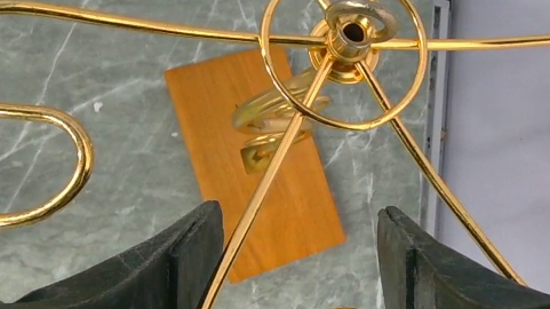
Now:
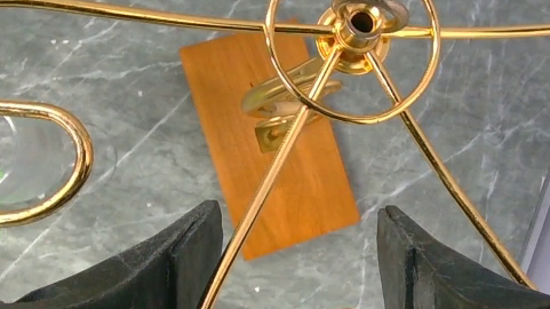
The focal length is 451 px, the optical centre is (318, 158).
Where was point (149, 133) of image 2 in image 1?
out of view
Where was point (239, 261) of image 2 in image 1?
out of view
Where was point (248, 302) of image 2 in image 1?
out of view
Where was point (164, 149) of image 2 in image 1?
[6, 253]
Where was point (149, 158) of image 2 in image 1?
out of view
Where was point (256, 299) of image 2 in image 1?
out of view
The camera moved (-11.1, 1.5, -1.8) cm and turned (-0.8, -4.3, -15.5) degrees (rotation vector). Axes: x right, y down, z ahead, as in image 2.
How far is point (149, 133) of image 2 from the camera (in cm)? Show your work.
Same point in image 1: out of view, so can't triangulate
Estimated depth ≈ 43.6 cm
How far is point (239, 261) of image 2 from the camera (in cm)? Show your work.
Same point in image 1: out of view, so can't triangulate
Estimated depth ≈ 44.5 cm
